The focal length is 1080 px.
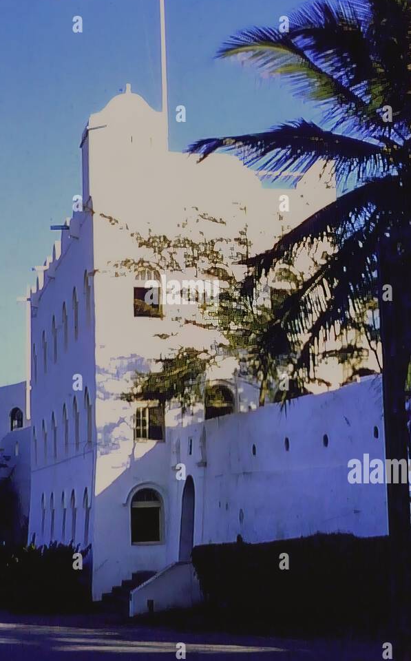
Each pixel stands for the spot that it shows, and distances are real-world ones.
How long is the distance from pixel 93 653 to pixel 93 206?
1138cm

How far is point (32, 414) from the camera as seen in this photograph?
29.4m

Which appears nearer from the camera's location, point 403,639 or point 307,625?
point 403,639

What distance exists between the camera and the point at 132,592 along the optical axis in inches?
730

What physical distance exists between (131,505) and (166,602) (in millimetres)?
3637

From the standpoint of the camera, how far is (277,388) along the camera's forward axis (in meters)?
20.2

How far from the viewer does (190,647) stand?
43.0 feet

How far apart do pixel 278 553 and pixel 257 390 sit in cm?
736

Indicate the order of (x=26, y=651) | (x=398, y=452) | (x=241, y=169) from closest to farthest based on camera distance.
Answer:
(x=398, y=452) → (x=26, y=651) → (x=241, y=169)

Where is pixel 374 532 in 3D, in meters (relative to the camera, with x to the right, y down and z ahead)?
(2.04, 2.45, 13.12)

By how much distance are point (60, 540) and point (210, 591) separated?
8.60m

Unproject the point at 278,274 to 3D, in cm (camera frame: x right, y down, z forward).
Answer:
(125, -96, 1846)

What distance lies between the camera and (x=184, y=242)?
20.2 metres

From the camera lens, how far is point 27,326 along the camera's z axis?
30.6 meters

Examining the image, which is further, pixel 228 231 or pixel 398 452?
pixel 228 231

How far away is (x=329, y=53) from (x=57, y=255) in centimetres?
1586

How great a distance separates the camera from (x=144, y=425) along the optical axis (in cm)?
2238

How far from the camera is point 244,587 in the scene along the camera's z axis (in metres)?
15.8

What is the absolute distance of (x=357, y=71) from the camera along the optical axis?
11252 mm

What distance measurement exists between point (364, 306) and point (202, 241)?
27.1ft

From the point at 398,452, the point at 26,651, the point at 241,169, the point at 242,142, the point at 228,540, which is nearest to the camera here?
the point at 398,452

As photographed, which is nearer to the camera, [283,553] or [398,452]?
[398,452]

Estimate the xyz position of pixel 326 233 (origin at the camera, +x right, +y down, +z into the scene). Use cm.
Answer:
(120, -97, 1076)
